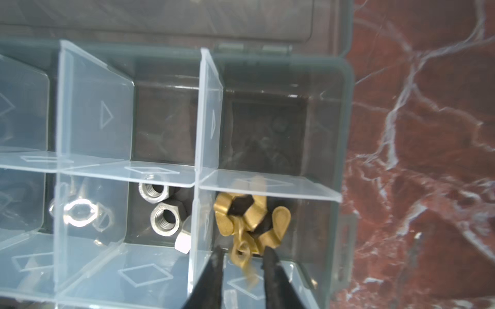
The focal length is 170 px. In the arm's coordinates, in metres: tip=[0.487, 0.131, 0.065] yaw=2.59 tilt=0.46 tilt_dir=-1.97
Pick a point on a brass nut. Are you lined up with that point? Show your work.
Brass nut: at (240, 254)
Going straight down, the gripper lands at: (242, 230)
Gap right in the picture ~ -0.002 m
Gap up in the picture ~ -0.018 m
Picture right, in the arm's axes = (cos(yaw), sin(yaw)) = (cos(2.59), sin(2.59)) = (-0.852, 0.524)
Picture up, in the arm's axes = (-sin(yaw), cos(yaw)) = (-0.524, -0.852)
Move = gap right * picture right + gap up * picture up = -0.002 * (-0.852, 0.524) + (-0.018) * (-0.524, -0.852) = (0.011, 0.014) m
New position = tip + move = (0.487, 0.131) + (0.011, 0.014) = (0.498, 0.145) m
Length of the move = sqrt(0.011**2 + 0.014**2) = 0.018 m
Lined up (within 0.02 m)? 0.018 < 0.02, so yes
